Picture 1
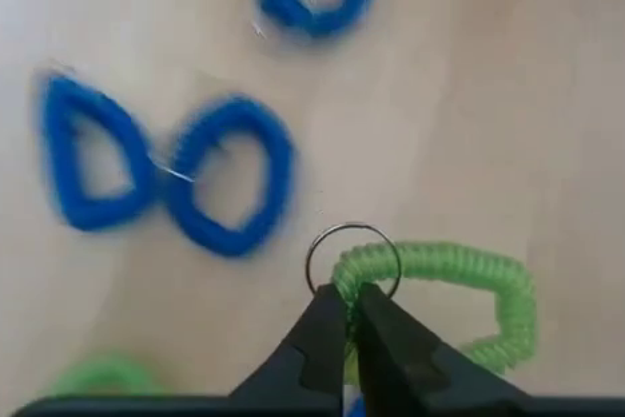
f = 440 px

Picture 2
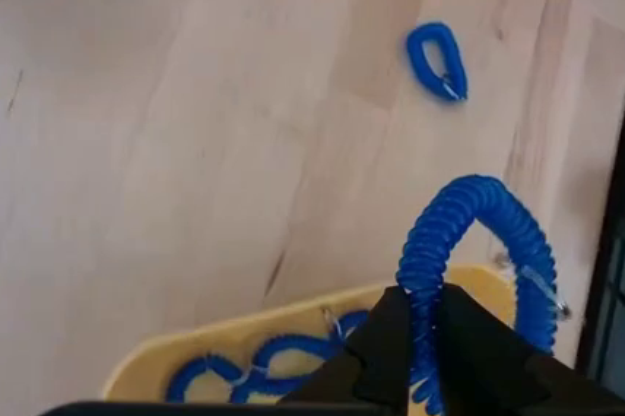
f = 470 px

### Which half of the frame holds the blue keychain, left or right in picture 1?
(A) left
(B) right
A

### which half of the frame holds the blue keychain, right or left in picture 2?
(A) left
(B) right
B

